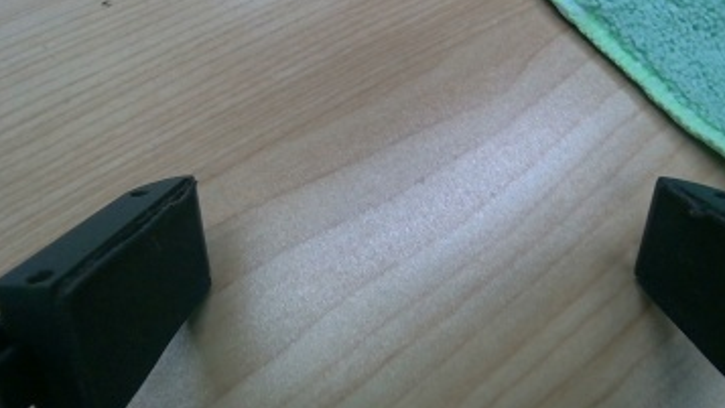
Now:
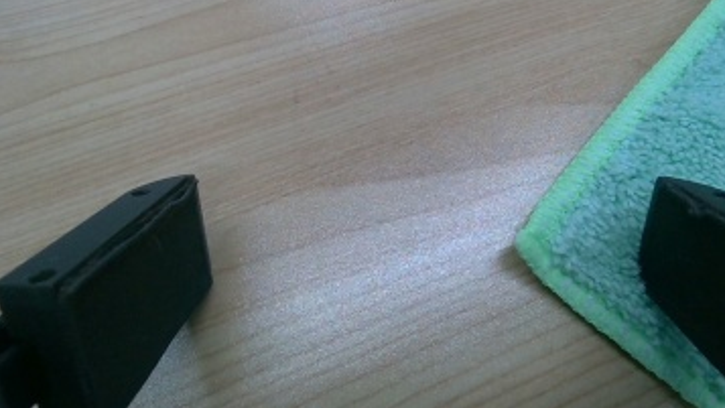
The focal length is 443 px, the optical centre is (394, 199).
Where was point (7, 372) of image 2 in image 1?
on the gripper
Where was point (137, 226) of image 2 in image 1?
on the gripper
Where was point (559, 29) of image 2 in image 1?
out of view
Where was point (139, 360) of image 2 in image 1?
on the gripper
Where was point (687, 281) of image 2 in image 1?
on the gripper
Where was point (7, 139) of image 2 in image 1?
out of view
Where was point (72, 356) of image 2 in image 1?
on the gripper
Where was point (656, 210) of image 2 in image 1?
on the gripper
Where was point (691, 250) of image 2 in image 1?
on the gripper
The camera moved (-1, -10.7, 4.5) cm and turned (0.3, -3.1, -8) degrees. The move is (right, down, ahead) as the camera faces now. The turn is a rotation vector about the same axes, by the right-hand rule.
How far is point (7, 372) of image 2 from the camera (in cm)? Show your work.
Same point in image 1: it moves with the camera, so can't triangulate
Estimated depth ≈ 5.2 cm
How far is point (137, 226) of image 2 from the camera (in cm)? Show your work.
Same point in image 1: it moves with the camera, so can't triangulate
Estimated depth ≈ 6.6 cm
